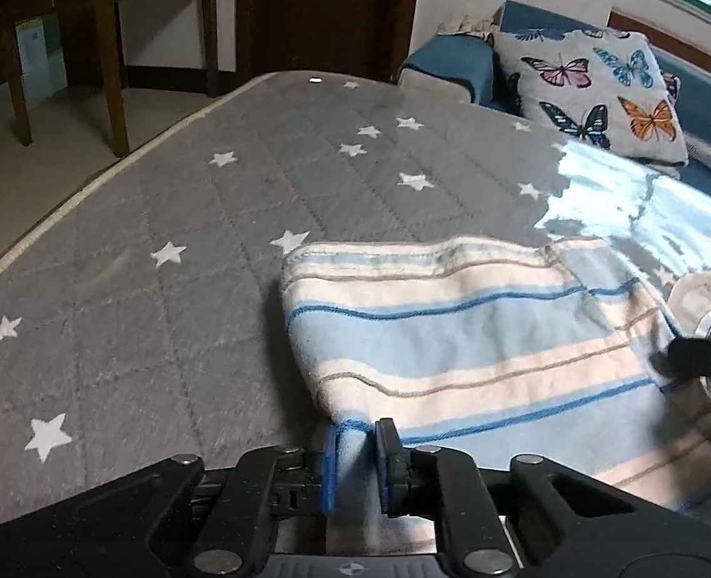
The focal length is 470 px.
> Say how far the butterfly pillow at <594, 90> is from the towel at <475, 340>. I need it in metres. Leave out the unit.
1.372
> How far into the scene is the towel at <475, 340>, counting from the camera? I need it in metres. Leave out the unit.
0.201
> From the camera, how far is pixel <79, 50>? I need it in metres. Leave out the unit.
2.333
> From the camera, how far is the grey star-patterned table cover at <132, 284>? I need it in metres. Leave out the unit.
0.247
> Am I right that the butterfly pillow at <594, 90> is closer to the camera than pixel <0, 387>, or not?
Nope
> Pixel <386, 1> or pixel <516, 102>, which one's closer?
pixel <516, 102>
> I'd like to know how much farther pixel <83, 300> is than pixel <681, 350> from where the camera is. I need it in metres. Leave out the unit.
0.042
